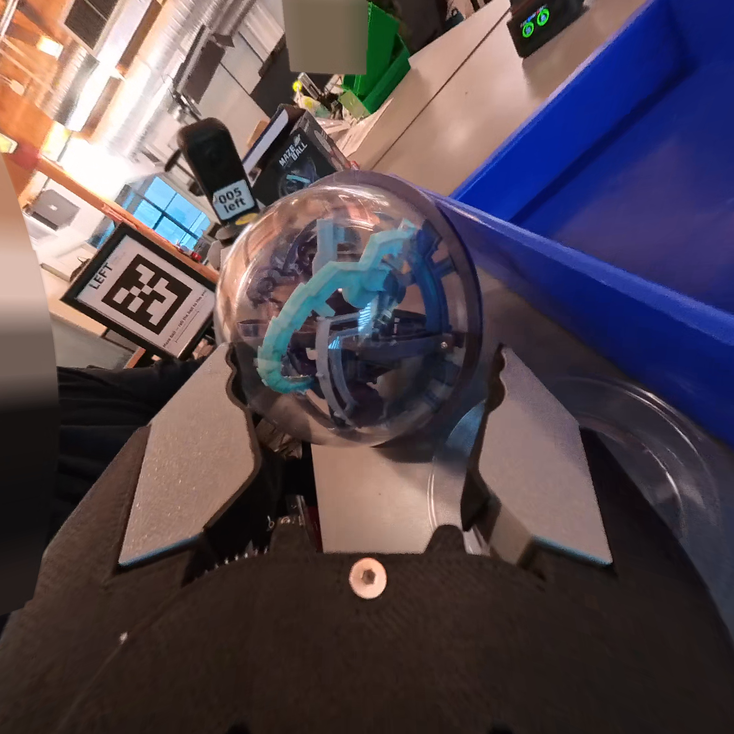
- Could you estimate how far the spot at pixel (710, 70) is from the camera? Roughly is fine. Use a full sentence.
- The distance between the lens and the spot at pixel (710, 70) is 20 cm.
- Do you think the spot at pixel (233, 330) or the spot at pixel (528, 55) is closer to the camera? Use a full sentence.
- Between the spot at pixel (233, 330) and the spot at pixel (528, 55), the one that comes first in depth is the spot at pixel (233, 330).
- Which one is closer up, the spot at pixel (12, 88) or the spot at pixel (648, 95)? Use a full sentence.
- Between the spot at pixel (12, 88) and the spot at pixel (648, 95), the one closer to the camera is the spot at pixel (648, 95).
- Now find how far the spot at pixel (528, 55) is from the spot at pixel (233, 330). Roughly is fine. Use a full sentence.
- The spot at pixel (528, 55) lies at a distance from the spot at pixel (233, 330) of about 58 cm.
